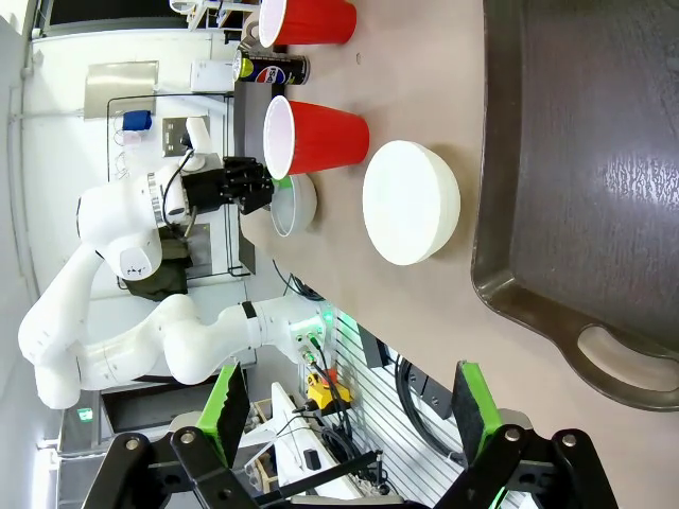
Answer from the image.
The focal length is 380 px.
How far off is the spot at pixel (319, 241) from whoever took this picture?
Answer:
602 mm
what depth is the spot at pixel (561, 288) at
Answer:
252 mm
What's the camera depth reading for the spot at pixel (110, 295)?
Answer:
3597 mm
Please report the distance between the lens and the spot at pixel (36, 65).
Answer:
2555 mm
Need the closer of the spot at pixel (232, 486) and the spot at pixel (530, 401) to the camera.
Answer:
The spot at pixel (232, 486)
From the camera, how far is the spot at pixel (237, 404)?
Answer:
124 mm
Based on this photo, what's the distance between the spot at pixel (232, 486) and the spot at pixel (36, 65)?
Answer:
4344 mm
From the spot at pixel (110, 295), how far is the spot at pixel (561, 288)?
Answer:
4255 mm
